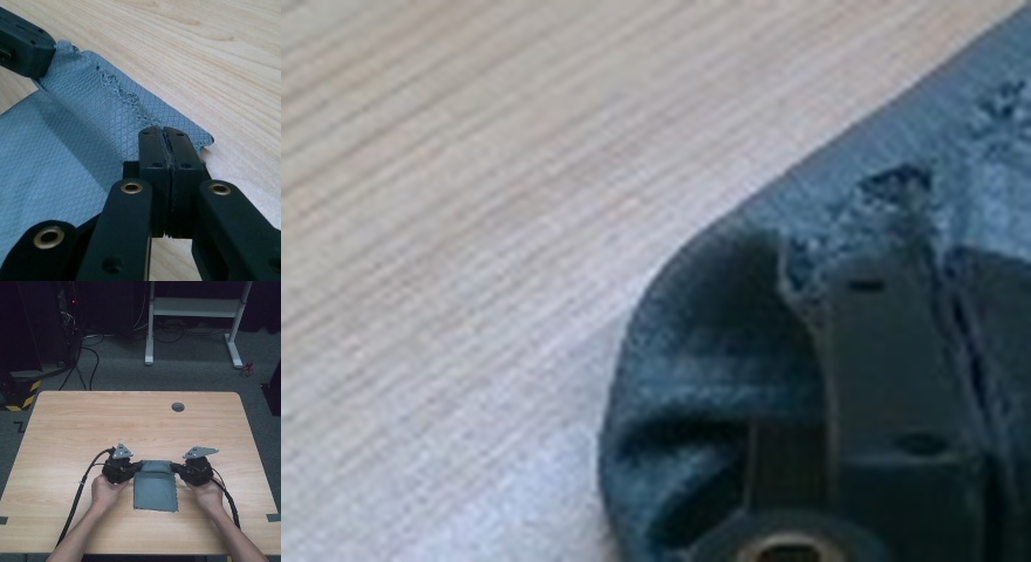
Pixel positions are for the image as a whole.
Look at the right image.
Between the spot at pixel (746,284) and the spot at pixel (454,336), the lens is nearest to the spot at pixel (746,284).
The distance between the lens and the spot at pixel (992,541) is 3.0 inches.
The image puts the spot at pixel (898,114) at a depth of 4.9 inches.
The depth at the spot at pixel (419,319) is 5.9 inches.
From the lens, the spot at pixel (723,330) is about 4.5 inches away.
